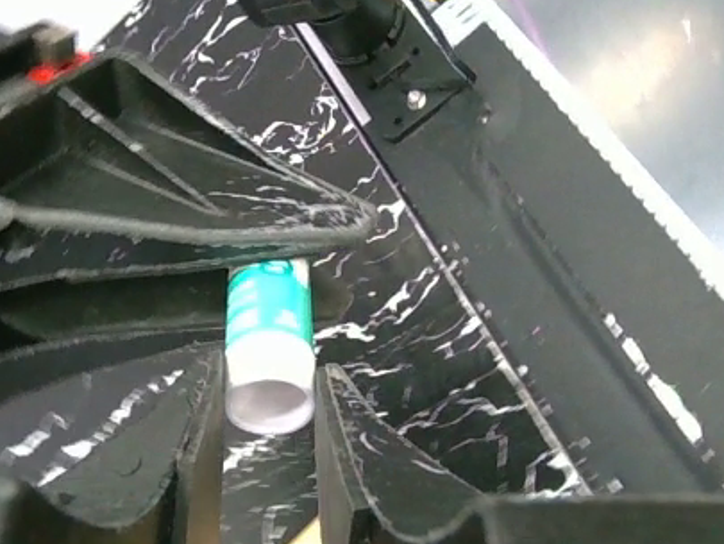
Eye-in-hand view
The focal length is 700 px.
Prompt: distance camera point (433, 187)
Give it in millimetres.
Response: 509 mm.

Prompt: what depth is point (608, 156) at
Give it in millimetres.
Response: 463 mm.

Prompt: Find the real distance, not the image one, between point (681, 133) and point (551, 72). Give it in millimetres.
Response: 95 mm.

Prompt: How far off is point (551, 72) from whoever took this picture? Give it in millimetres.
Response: 494 mm.

